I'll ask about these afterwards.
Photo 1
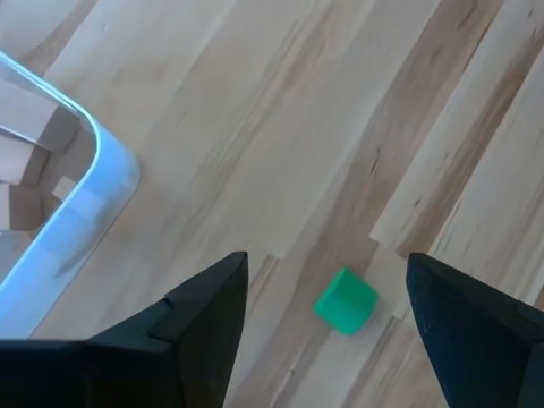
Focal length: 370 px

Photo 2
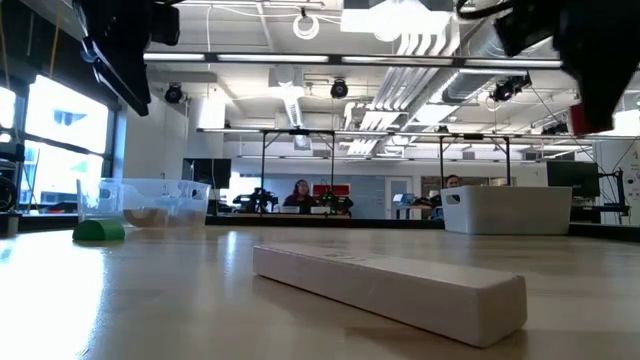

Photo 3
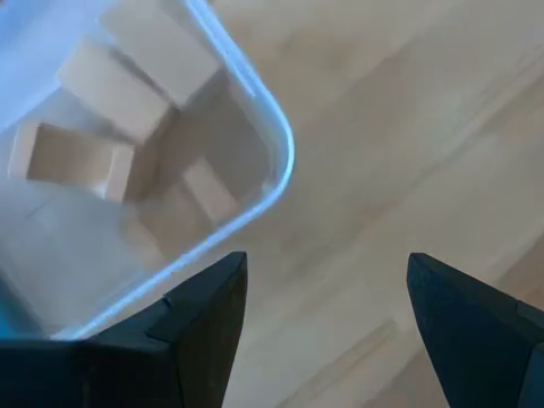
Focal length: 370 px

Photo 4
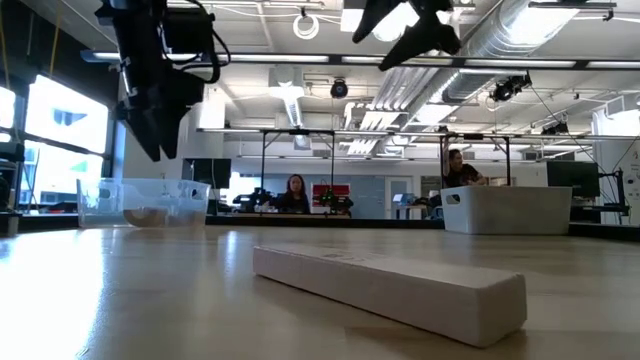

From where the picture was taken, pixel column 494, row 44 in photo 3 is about 205 mm away.
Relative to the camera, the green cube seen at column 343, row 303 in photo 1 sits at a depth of 246 mm.
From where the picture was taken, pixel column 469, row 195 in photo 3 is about 210 mm away.
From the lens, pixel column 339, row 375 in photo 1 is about 259 mm away.
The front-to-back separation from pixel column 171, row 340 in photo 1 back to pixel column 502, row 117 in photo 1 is 211 mm.
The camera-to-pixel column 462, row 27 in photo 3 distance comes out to 206 mm.
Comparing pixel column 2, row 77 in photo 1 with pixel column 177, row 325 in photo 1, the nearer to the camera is pixel column 177, row 325 in photo 1.
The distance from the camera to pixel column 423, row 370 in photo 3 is 217 mm.
